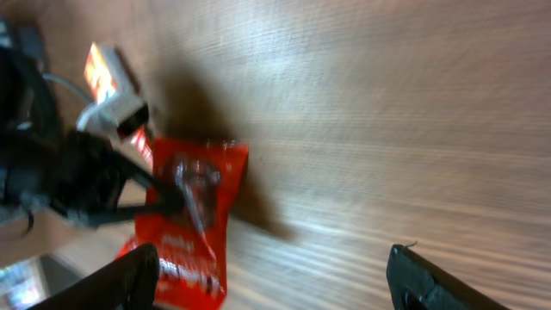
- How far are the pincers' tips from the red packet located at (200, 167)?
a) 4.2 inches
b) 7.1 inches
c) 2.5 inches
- b
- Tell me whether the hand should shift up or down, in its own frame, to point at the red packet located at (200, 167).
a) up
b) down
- b
